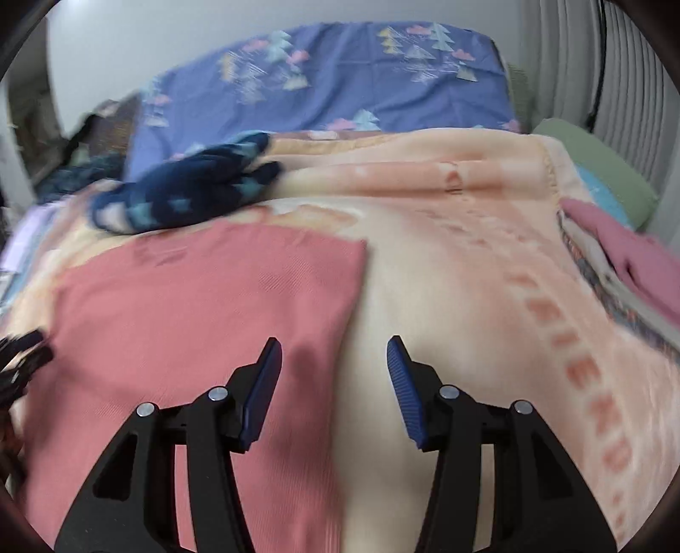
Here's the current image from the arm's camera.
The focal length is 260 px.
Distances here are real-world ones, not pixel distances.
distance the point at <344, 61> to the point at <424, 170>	25.6 inches
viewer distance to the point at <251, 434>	2.7 inches
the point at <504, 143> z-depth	14.3 inches
